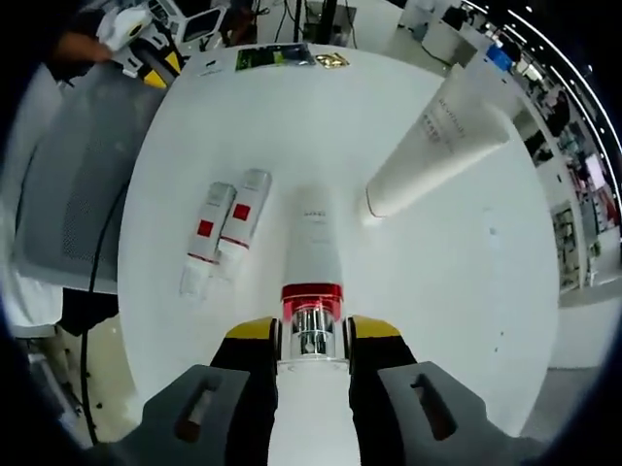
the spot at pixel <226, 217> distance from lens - 18.7 centimeters
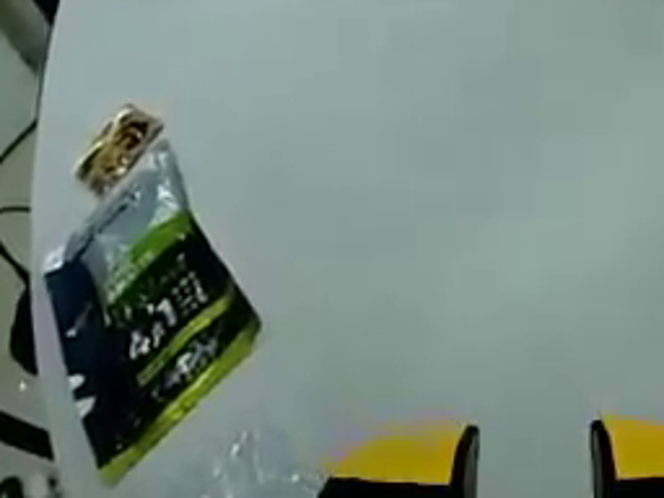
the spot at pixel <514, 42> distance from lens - 23.5 centimeters
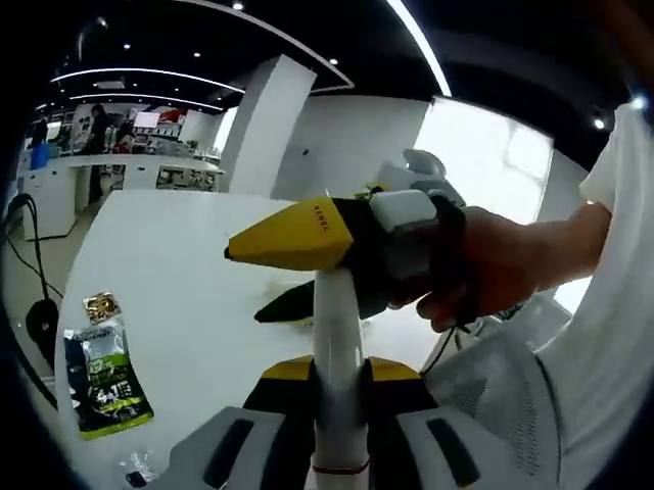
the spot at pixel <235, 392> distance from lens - 19.0 centimeters
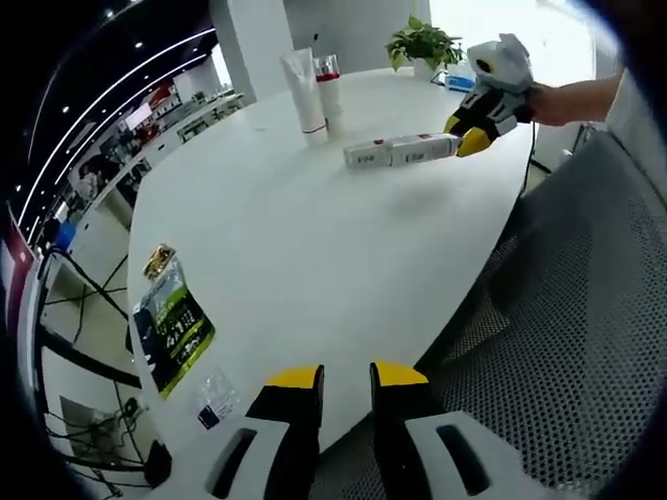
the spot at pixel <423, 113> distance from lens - 40.8 centimeters
